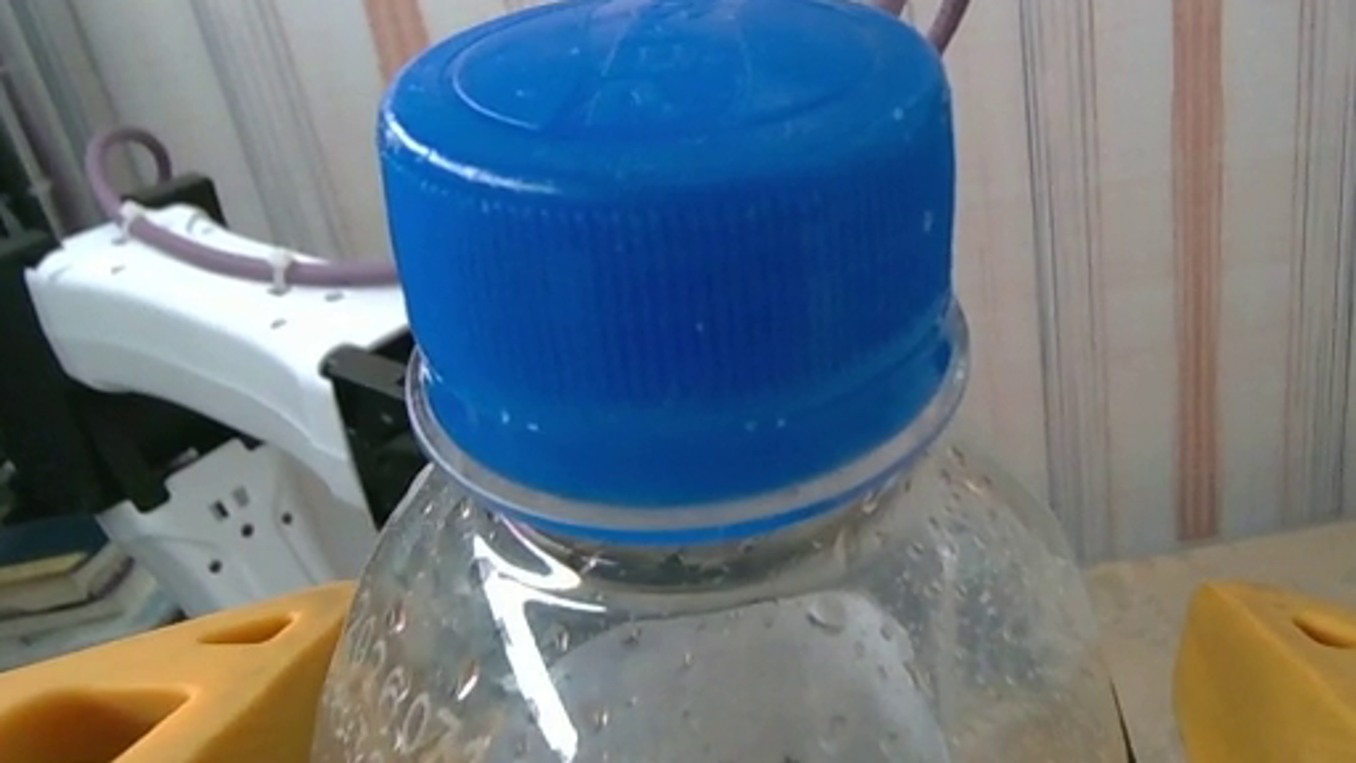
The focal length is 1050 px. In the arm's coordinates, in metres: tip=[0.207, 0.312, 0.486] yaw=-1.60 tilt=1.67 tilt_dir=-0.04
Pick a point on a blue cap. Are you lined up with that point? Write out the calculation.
Blue cap: at (671, 260)
Where the gripper would land, going straight down: (790, 629)
Offset right in the image ≈ -0.003 m
Offset up in the image ≈ -0.015 m (measured in the arm's xy plane; from this camera angle, the point appears above the landing spot)
Image right, in the arm's axes = (cos(yaw), sin(yaw)) = (cos(-1.60), sin(-1.60)) = (-0.029, -1.000)
Image up, in the arm's axes = (-sin(yaw), cos(yaw)) = (1.000, -0.029)
Move = offset right × image right + offset up × image up = -0.003 × (-0.029, -1.000) + (-0.015) × (1.000, -0.029) = (-0.015, 0.003) m
Goal = tip + move = (0.207, 0.312) + (-0.015, 0.003) = (0.192, 0.315) m
Distance to move = √((-0.015)² + 0.003²) = 0.015 m
Lined up (within 0.02 m)? 0.015 < 0.02, so yes
